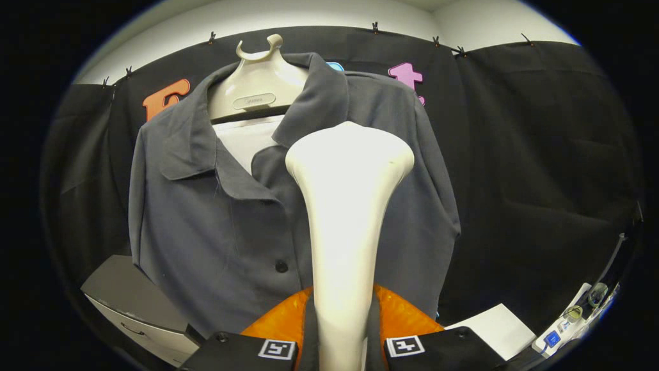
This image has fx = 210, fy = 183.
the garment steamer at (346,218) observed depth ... 11.1 cm
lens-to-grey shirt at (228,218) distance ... 21.9 cm
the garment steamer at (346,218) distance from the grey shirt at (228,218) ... 16.7 cm
